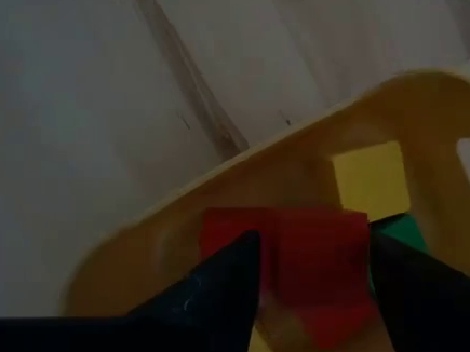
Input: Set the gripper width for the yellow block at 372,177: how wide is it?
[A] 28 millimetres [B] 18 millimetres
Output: [A]
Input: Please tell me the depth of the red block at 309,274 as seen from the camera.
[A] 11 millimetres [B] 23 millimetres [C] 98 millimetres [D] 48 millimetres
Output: [C]
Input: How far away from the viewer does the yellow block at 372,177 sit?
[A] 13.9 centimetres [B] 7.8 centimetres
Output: [A]
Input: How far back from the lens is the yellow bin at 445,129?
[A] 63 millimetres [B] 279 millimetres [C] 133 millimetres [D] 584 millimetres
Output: [C]
